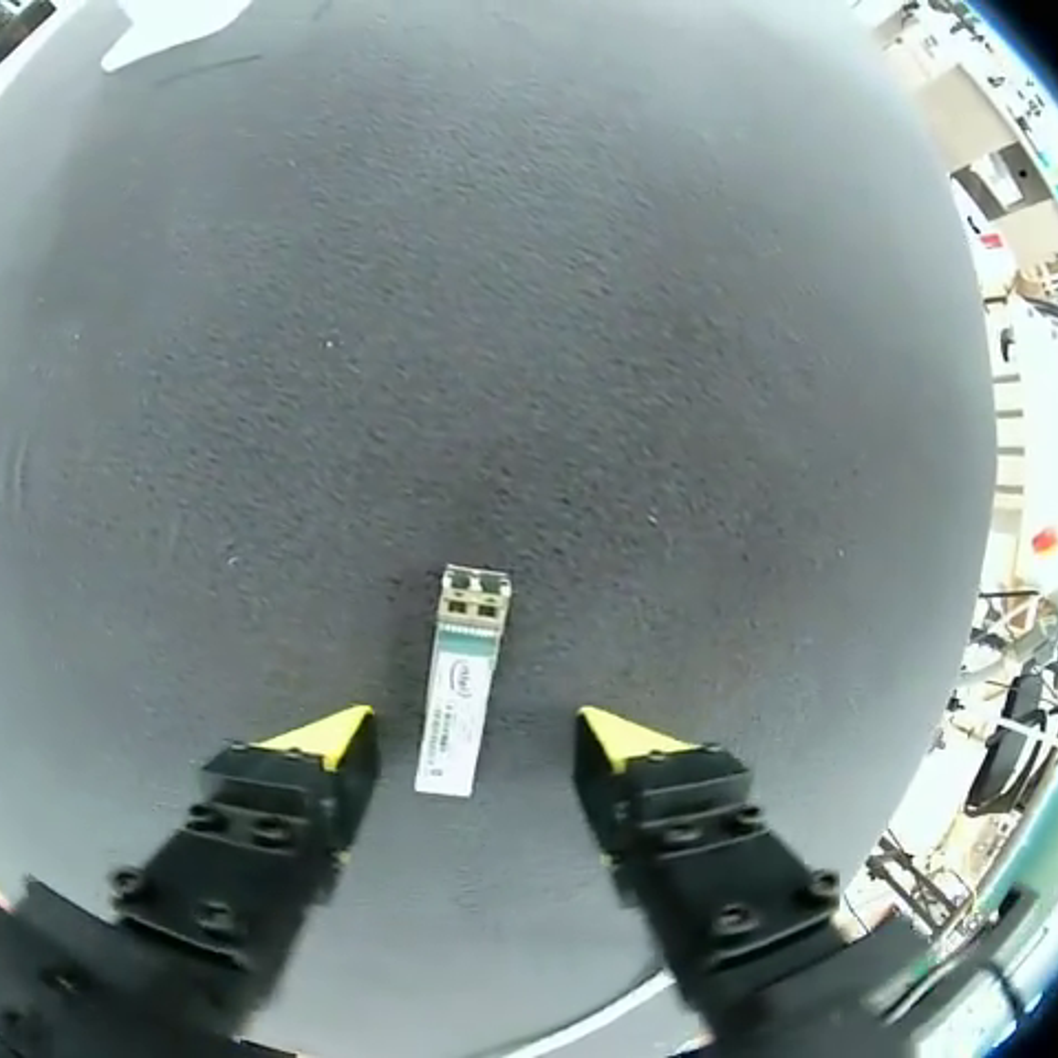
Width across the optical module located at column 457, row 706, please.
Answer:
0.5 inches
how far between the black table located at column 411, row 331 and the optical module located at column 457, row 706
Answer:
3.3 inches
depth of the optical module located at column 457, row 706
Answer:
3.9 inches
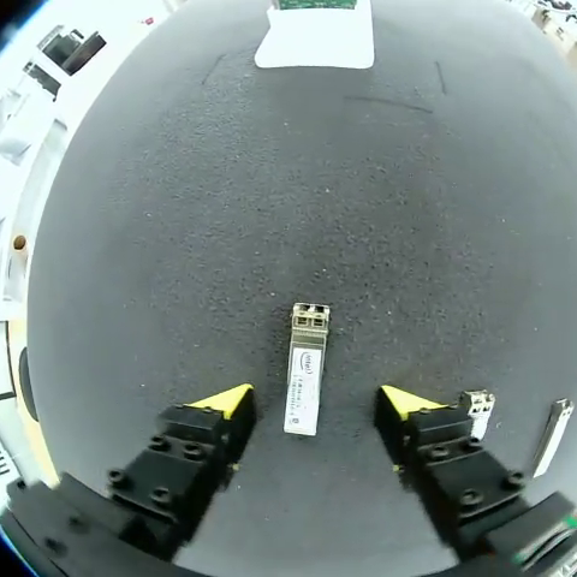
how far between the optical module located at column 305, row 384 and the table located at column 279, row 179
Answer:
3.7 inches
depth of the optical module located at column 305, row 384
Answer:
3.9 inches
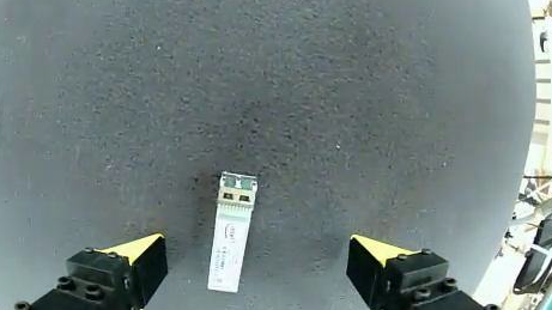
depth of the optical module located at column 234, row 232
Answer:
3.8 inches
